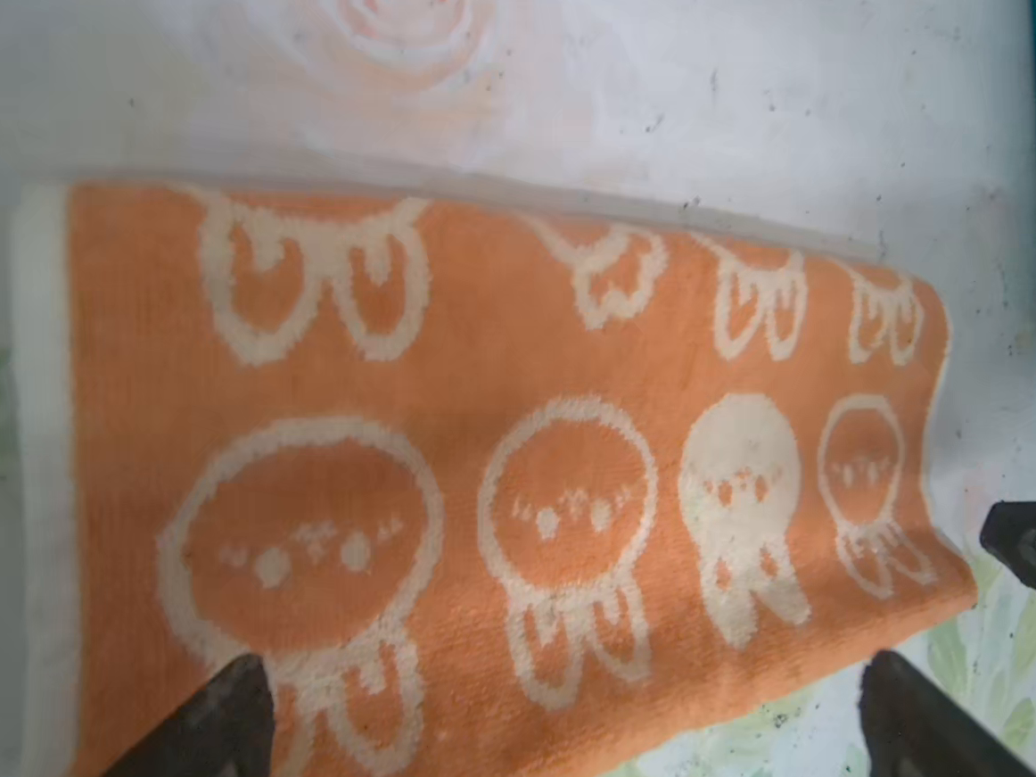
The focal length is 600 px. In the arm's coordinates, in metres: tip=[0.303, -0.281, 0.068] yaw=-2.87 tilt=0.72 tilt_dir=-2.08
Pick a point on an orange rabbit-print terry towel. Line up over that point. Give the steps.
Orange rabbit-print terry towel: at (516, 467)
Spot straight below the gripper: (460, 606)
Error right in the image ≈ 0.013 m
Error up in the image ≈ 0.027 m
Image right, in the arm's axes = (cos(yaw), sin(yaw)) = (cos(-2.87), sin(-2.87)) = (-0.963, -0.268)
Image up, in the arm's axes = (-sin(yaw), cos(yaw)) = (0.268, -0.963)
Move = error right * image right + error up * image up = 0.013 * (-0.963, -0.268) + 0.027 * (0.268, -0.963) = (-0.005, -0.029) m
Goal = tip + move = (0.303, -0.281) + (-0.005, -0.029) = (0.298, -0.310) m
Length of the move = sqrt((-0.005)^2 + (-0.029)^2) = 0.029 m
Lined up already (within 0.02 m)? 0.029 >= 0.02, so no
